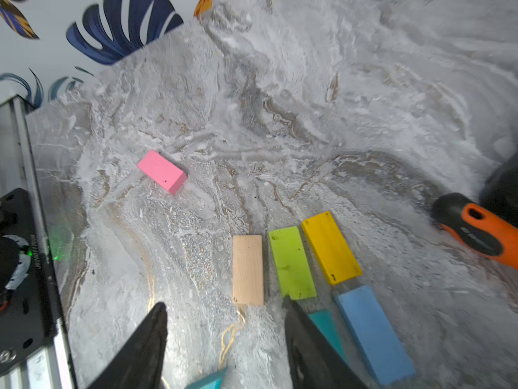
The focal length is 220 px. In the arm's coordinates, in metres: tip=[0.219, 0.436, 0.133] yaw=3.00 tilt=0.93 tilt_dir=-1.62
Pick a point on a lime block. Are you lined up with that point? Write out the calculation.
Lime block: pixel (292, 262)
Spot straight below the gripper: (244, 309)
Error right in the image ~ 0.047 m
Error up in the image ~ 0.037 m
Image right, in the arm's axes = (cos(yaw), sin(yaw)) = (cos(3.00), sin(3.00)) = (-0.990, 0.141)
Image up, in the arm's axes = (-sin(yaw), cos(yaw)) = (-0.141, -0.990)
Move = error right * image right + error up * image up = 0.047 * (-0.990, 0.141) + 0.037 * (-0.141, -0.990) = (-0.052, -0.030) m
Goal = tip + move = (0.219, 0.436) + (-0.052, -0.030) = (0.167, 0.406) m
Length of the move = sqrt((-0.052)**2 + (-0.030)**2) = 0.060 m
Lined up (within 0.02 m)? 0.060 >= 0.02, so no
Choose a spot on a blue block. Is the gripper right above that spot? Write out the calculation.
Blue block: pixel (373, 333)
Spot straight below the gripper: (244, 309)
Error right in the image ~ 0.105 m
Error up in the image ~ -0.015 m
Image right, in the arm's axes = (cos(yaw), sin(yaw)) = (cos(3.00), sin(3.00)) = (-0.990, 0.141)
Image up, in the arm's axes = (-sin(yaw), cos(yaw)) = (-0.141, -0.990)
Move = error right * image right + error up * image up = 0.105 * (-0.990, 0.141) + (-0.015) * (-0.141, -0.990) = (-0.102, 0.030) m
Goal = tip + move = (0.219, 0.436) + (-0.102, 0.030) = (0.117, 0.466) m
Length of the move = sqrt((-0.102)**2 + 0.030**2) = 0.106 m
Lined up (within 0.02 m)? 0.106 >= 0.02, so no
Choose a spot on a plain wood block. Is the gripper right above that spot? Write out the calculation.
Plain wood block: pixel (247, 269)
Spot straight below the gripper: (244, 309)
Error right in the image ~ 0.005 m
Error up in the image ~ 0.032 m
Image right, in the arm's axes = (cos(yaw), sin(yaw)) = (cos(3.00), sin(3.00)) = (-0.990, 0.141)
Image up, in the arm's axes = (-sin(yaw), cos(yaw)) = (-0.141, -0.990)
Move = error right * image right + error up * image up = 0.005 * (-0.990, 0.141) + 0.032 * (-0.141, -0.990) = (-0.009, -0.031) m
Goal = tip + move = (0.219, 0.436) + (-0.009, -0.031) = (0.210, 0.405) m
Length of the move = sqrt((-0.009)**2 + (-0.031)**2) = 0.032 m
Lined up (within 0.02 m)? 0.032 >= 0.02, so no
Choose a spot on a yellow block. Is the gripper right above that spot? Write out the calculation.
Yellow block: pixel (331, 247)
Spot straight below the gripper: (244, 309)
Error right in the image ~ 0.084 m
Error up in the image ~ 0.049 m
Image right, in the arm's axes = (cos(yaw), sin(yaw)) = (cos(3.00), sin(3.00)) = (-0.990, 0.141)
Image up, in the arm's axes = (-sin(yaw), cos(yaw)) = (-0.141, -0.990)
Move = error right * image right + error up * image up = 0.084 * (-0.990, 0.141) + 0.049 * (-0.141, -0.990) = (-0.090, -0.037) m
Goal = tip + move = (0.219, 0.436) + (-0.090, -0.037) = (0.129, 0.399) m
Length of the move = sqrt((-0.090)**2 + (-0.037)**2) = 0.097 m
Lined up (within 0.02 m)? 0.097 >= 0.02, so no
